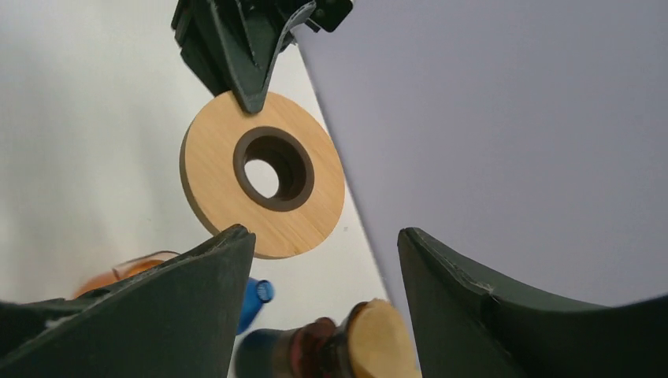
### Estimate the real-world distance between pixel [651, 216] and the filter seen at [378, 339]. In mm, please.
Looks like 502 mm.

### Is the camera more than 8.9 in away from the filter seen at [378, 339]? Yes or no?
Yes

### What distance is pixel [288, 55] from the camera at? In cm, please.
About 89.0 cm from the camera.

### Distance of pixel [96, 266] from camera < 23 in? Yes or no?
Yes

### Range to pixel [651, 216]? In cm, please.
Pixel [651, 216] sits about 53.6 cm away.

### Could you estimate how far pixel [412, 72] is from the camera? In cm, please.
The depth is 77.4 cm.

